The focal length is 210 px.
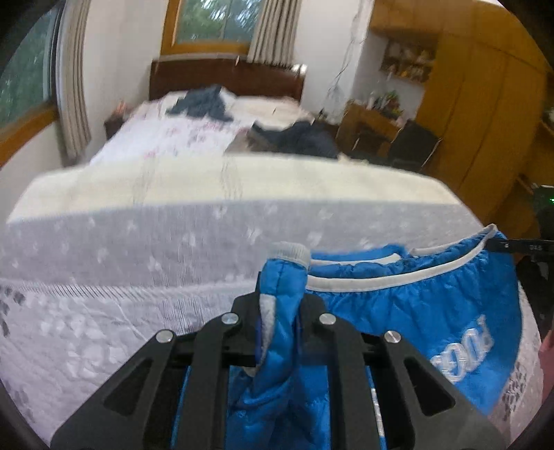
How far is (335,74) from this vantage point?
2.108 metres

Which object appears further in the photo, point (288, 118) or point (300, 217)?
point (288, 118)

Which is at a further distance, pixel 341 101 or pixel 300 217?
pixel 341 101

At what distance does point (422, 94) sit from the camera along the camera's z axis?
1707 mm

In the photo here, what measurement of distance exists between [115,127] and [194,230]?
2.245 metres

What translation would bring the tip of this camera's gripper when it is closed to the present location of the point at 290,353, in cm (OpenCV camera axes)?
(0.5, 1.7, -5.2)

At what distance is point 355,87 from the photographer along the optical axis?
89.16 inches

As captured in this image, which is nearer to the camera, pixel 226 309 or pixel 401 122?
pixel 226 309

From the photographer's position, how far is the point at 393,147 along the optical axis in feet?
5.568

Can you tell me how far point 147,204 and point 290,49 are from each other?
2452mm

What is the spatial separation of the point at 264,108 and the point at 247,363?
7.020 feet

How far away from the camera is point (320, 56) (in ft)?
6.278

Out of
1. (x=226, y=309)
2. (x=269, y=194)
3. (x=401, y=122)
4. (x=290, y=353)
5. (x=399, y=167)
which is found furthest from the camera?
(x=401, y=122)

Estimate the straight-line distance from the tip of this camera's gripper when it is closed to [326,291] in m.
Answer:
0.049

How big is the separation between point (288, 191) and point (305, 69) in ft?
8.029

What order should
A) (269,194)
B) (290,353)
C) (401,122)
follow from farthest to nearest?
(401,122) → (269,194) → (290,353)

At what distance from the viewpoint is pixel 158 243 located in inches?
9.76

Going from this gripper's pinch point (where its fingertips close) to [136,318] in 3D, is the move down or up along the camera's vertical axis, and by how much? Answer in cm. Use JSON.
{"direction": "down", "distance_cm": 6.0}

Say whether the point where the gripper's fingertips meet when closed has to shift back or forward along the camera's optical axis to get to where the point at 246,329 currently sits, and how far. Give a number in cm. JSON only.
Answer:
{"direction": "back", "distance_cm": 5.7}

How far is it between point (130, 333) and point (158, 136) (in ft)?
4.701

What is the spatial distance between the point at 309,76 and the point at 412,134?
141.7 cm

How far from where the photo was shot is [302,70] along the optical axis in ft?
6.465

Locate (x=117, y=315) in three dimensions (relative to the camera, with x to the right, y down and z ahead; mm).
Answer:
(-174, 93, 168)

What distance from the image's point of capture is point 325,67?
6.651 ft

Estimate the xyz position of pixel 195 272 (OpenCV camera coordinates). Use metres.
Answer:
(-0.097, 0.050, 0.232)

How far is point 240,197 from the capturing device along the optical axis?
34.5 cm

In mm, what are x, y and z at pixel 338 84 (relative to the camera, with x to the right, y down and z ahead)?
(770, -1856, 2210)
